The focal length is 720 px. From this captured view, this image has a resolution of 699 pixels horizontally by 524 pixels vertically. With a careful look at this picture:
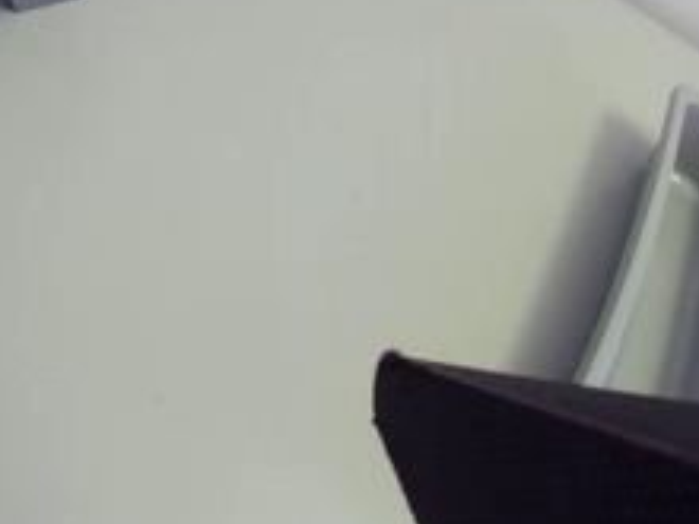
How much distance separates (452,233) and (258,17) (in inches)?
6.98

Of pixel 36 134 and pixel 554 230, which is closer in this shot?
pixel 36 134

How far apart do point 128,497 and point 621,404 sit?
21.7 cm

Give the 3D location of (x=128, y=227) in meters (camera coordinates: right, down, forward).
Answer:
(-0.097, -0.015, 0.309)

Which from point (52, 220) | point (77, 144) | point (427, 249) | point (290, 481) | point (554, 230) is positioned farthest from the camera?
point (554, 230)

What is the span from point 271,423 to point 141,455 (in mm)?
54

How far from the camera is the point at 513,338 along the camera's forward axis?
35.2 cm

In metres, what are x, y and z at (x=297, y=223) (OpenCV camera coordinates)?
(-0.025, -0.018, 0.343)

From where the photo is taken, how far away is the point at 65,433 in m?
0.250

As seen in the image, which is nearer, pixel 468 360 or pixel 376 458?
pixel 376 458

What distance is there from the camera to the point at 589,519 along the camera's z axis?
0.212ft

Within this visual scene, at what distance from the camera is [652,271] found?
417 mm

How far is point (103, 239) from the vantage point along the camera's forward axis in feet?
0.986

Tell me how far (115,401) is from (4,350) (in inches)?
1.91

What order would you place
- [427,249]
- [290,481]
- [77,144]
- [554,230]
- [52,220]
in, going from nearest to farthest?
[290,481] → [52,220] → [77,144] → [427,249] → [554,230]

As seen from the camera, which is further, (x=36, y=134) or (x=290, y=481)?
(x=36, y=134)

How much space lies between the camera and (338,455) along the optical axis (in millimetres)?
286

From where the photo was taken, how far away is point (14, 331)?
10.35 inches

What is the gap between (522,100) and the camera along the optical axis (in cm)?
46.4

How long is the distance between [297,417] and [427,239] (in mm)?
122

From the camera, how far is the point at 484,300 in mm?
358

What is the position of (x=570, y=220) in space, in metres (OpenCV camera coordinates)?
(0.132, -0.021, 0.415)

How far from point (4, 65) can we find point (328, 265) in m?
0.196
